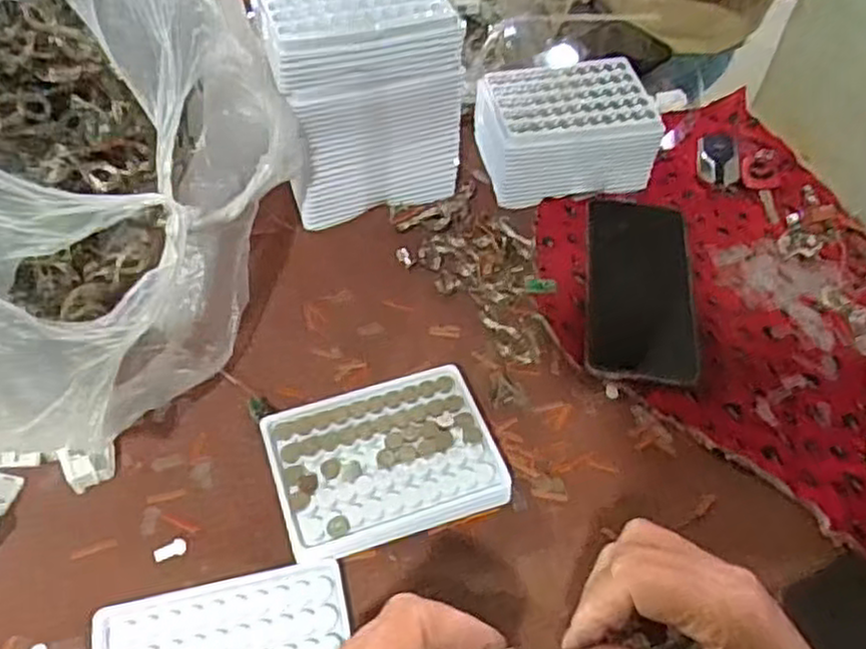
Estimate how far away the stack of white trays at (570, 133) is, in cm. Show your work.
Endpoints: (473, 133), (664, 133)
True span ≈ 15.7 cm
Span in pixels = 664 − 473 = 191 px
Focal length ≈ 750 px
Distance = focal length × true span / span in pixels = 750 × 15.7 / 191 = 61.6 cm
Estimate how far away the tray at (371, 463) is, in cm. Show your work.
Endpoints: (277, 496), (493, 434)
True span ≈ 13.6 cm
Span in pixels = √((493 − 277)² + (496 − 434)²) = 225 px
Distance = focal length × true span / span in pixels = 750 × 13.6 / 225 = 45.3 cm
